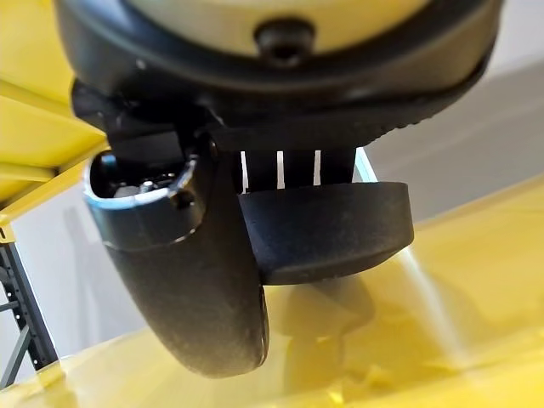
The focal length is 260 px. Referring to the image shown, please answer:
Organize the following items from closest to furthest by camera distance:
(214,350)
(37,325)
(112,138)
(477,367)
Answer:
(112,138) < (214,350) < (477,367) < (37,325)

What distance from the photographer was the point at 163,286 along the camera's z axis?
6.5 centimetres

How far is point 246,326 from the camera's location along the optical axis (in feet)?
0.259

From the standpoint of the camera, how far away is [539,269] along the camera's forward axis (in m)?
0.147

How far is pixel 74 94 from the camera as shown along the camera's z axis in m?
0.065

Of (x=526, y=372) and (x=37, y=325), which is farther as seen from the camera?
(x=37, y=325)

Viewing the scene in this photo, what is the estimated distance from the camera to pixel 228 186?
0.071m

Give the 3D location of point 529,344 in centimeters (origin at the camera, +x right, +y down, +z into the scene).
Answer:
(11.1, 5.7, 10.8)

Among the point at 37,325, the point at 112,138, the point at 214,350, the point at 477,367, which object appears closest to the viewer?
the point at 112,138

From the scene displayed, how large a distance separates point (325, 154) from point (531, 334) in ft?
0.402

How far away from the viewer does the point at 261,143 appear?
0.071m

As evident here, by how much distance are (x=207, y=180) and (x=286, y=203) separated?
0.137 ft

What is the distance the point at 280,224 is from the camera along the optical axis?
0.097m

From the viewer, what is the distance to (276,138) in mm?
68

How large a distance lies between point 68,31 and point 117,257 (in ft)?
0.151

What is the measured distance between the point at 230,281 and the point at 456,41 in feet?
0.238

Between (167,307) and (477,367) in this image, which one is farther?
(477,367)

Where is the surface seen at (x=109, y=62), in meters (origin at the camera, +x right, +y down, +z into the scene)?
(-0.030, -0.028, 0.047)

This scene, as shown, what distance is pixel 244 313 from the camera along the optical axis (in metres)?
0.077

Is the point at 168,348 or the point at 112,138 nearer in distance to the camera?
the point at 112,138

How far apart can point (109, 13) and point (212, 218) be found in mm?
42

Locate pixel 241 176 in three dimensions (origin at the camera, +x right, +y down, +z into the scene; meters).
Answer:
(-0.014, -0.017, 0.122)

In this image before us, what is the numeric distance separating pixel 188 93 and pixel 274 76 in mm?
17
